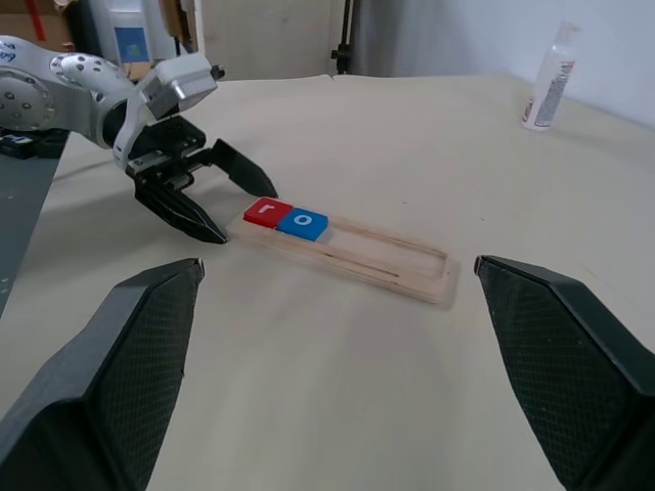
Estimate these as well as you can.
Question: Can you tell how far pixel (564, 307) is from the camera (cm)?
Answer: 7.0 centimeters

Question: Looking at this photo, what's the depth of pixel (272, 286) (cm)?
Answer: 29.4 centimeters

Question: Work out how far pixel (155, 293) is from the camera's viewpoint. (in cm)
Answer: 7.4 centimeters

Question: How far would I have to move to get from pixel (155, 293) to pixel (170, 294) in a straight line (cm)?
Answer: 0.7 centimeters

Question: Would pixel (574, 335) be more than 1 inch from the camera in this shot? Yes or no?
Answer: yes

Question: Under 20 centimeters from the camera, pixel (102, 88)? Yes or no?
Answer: no

